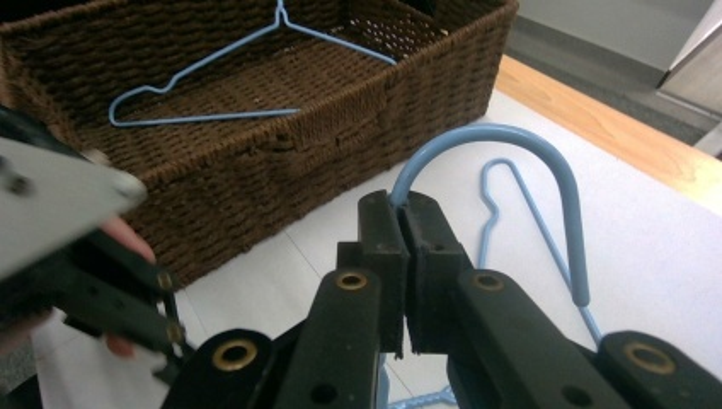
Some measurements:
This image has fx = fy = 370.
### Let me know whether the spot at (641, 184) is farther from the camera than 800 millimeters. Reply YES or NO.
NO

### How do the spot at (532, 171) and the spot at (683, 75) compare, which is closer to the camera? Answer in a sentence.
Of the spot at (532, 171) and the spot at (683, 75), nearest the camera position is the spot at (532, 171).

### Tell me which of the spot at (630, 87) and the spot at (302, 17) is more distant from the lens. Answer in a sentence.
Between the spot at (302, 17) and the spot at (630, 87), the one that lies farther from the camera is the spot at (630, 87).

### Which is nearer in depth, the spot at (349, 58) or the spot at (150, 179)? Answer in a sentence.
Depth-wise, of the spot at (349, 58) and the spot at (150, 179), the nearer is the spot at (150, 179).

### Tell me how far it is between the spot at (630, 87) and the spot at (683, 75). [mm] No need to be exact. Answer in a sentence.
The direct distance between the spot at (630, 87) and the spot at (683, 75) works out to 215 millimeters.

